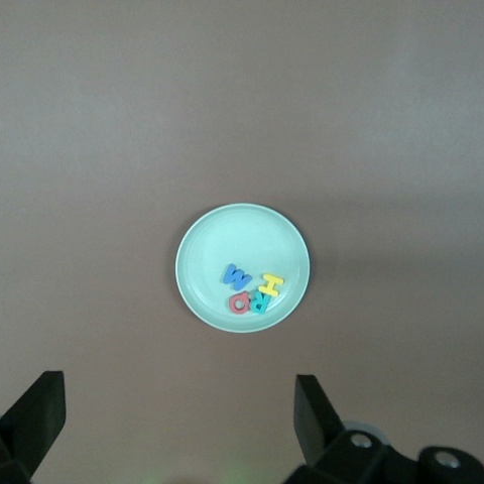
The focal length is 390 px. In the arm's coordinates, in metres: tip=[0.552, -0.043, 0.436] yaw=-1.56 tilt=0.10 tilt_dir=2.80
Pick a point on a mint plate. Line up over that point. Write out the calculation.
Mint plate: at (233, 237)
Going straight down, the gripper lands at: (208, 235)
Error right in the image ≈ 0.037 m
Error up in the image ≈ -0.003 m
Image right, in the arm's axes = (cos(yaw), sin(yaw)) = (cos(-1.56), sin(-1.56)) = (0.011, -1.000)
Image up, in the arm's axes = (-sin(yaw), cos(yaw)) = (1.000, 0.011)
Move = error right · image right + error up · image up = 0.037 · (0.011, -1.000) + (-0.003) · (1.000, 0.011) = (-0.003, -0.037) m
New position = tip + move = (0.552, -0.043) + (-0.003, -0.037) = (0.549, -0.080) m
Length of the move = √((-0.003)² + (-0.037)²) = 0.037 m
Lined up before moving (within 0.02 m)? 0.037 ≥ 0.02, so no
